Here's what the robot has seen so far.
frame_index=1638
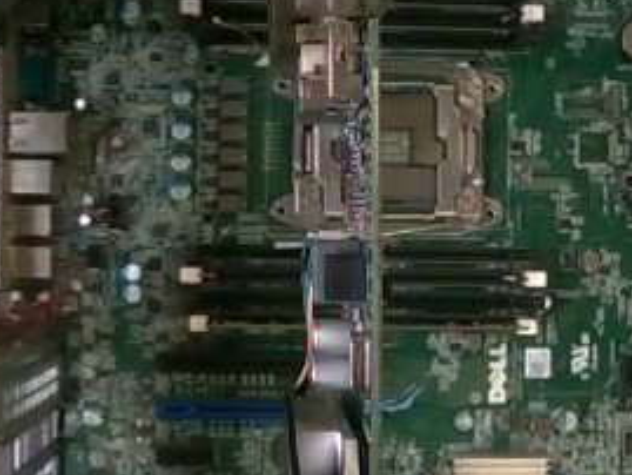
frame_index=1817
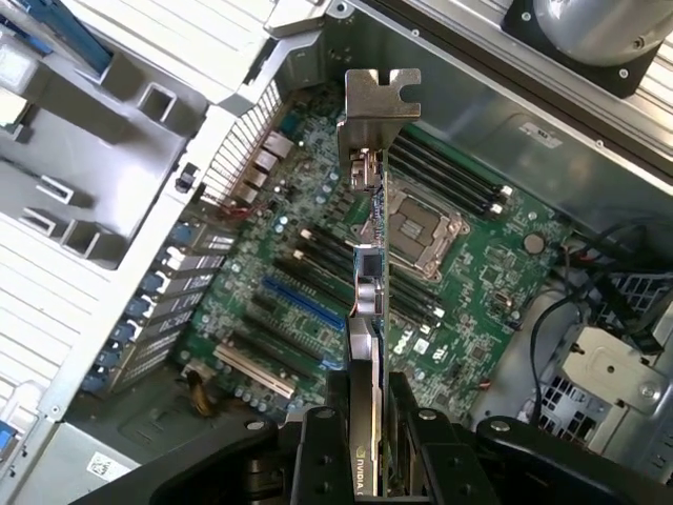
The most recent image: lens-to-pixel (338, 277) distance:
16 inches.
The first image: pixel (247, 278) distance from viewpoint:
16 inches.
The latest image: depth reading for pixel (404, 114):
6 inches.
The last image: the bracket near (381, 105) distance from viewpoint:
6 inches.
